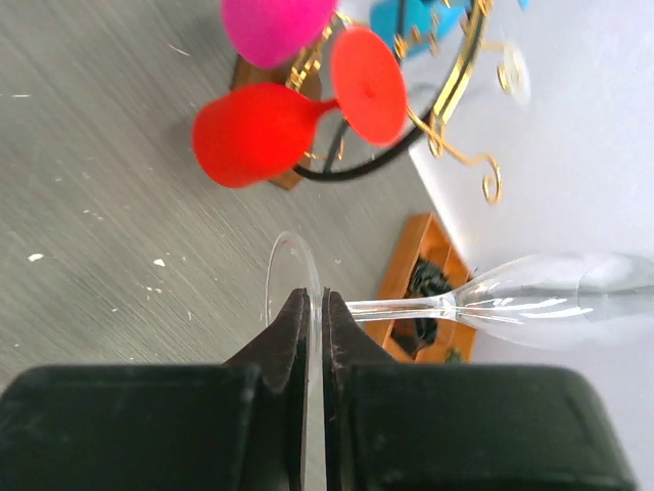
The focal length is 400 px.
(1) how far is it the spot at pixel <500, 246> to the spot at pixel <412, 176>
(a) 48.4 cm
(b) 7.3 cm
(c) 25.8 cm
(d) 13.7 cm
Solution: c
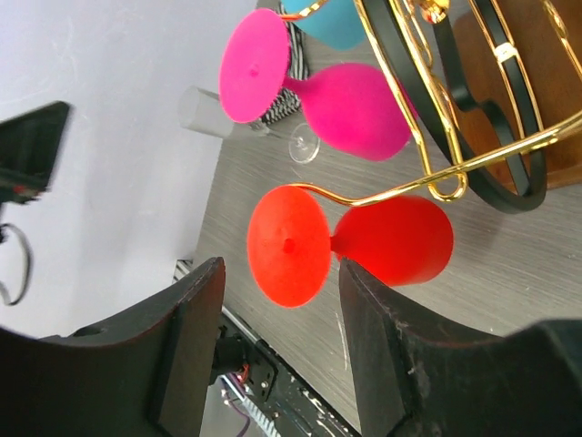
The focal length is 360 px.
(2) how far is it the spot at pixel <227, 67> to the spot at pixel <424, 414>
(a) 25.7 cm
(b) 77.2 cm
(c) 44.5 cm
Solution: a
